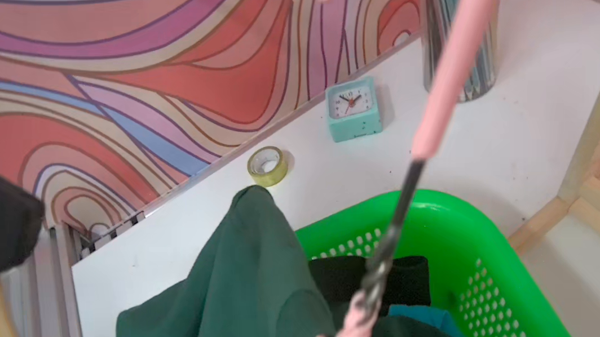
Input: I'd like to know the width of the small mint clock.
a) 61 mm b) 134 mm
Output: a) 61 mm
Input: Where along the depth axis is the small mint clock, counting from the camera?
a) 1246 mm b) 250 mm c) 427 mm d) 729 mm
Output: c) 427 mm
